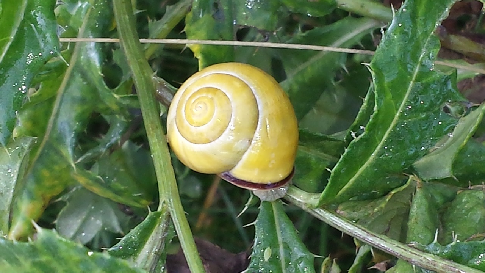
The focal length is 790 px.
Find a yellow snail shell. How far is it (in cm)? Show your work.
Location: (235, 127)
Endpoints: (181, 86), (293, 170)
Apparent size = √((293 - 181)² + (170 - 86)²) = 140 px
Actual size ≈ 2.1 cm
Depth = focal length · actual size / apparent size = 790 · 2.1 / 140 = 11.8 cm
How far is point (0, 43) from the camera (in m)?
0.111
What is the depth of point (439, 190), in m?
0.130
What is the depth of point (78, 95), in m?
0.132
